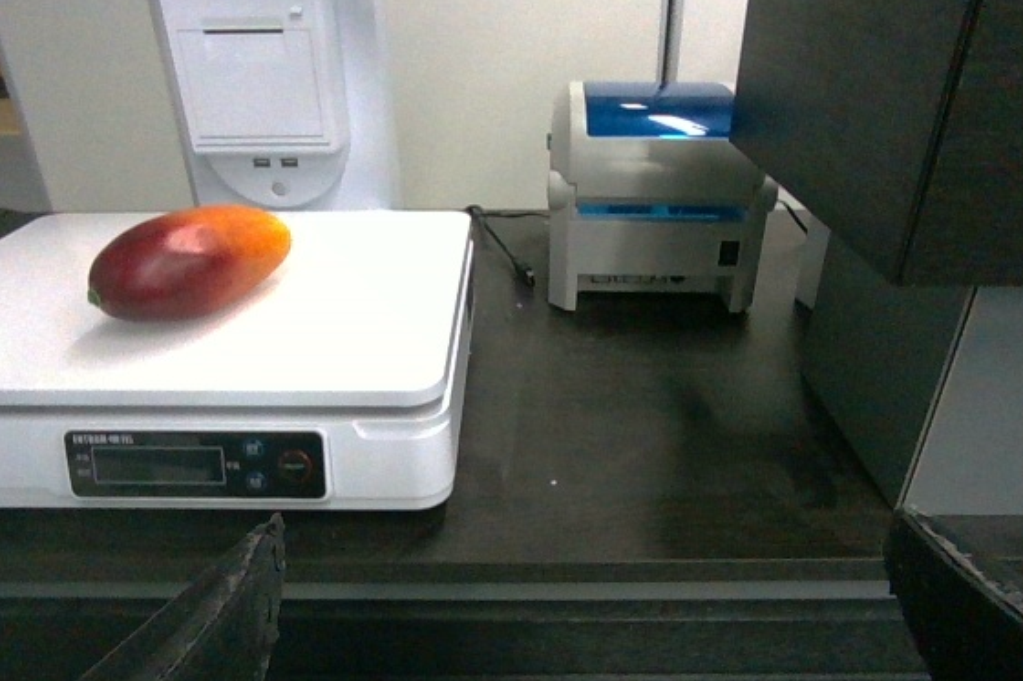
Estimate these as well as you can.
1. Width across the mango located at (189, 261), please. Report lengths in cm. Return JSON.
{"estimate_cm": 6.2}
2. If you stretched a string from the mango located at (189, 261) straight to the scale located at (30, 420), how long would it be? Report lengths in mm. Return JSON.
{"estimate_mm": 111}
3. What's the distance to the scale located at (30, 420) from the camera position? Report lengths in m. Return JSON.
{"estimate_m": 0.364}
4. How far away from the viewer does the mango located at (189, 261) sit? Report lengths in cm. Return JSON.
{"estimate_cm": 39.8}
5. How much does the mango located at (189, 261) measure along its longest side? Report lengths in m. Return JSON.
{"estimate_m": 0.114}
